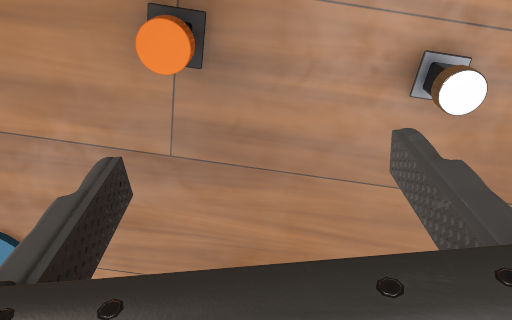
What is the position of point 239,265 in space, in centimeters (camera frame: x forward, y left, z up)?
(38.6, 1.6, -10.5)

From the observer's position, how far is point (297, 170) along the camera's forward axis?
33.5cm

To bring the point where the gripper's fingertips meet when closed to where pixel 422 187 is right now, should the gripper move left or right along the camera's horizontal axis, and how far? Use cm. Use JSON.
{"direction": "right", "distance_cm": 5.5}

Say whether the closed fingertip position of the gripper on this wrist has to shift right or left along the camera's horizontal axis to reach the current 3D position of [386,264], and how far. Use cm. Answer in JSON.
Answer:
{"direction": "right", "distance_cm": 2.4}

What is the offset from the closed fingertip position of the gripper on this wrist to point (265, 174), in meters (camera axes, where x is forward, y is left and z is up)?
(0.174, -0.008, -0.011)

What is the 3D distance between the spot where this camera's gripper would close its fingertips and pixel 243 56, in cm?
15.0

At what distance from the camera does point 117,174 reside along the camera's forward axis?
155 mm

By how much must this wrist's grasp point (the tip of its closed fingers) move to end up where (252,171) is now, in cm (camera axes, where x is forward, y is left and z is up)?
(17.3, 0.4, -0.8)

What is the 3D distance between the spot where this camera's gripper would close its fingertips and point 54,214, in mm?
78

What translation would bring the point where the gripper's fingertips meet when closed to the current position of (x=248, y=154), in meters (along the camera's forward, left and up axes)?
(0.165, 0.007, 0.006)

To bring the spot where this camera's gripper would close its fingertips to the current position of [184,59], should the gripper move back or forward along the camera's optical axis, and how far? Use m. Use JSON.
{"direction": "forward", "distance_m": 0.090}

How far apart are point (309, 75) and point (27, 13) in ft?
0.695

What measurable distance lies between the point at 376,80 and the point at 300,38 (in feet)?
0.220

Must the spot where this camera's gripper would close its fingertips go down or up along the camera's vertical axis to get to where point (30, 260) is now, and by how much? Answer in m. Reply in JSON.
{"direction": "down", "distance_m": 0.026}

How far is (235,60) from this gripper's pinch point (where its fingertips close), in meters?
0.151

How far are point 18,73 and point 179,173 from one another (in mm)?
147

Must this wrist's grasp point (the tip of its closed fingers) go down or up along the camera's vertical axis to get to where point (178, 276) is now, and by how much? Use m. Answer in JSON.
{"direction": "down", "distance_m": 0.021}

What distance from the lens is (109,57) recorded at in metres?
0.295

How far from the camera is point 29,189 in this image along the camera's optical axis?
0.352 m

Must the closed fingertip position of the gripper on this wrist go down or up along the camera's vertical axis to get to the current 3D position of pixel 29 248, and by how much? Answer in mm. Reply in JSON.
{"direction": "down", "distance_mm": 24}
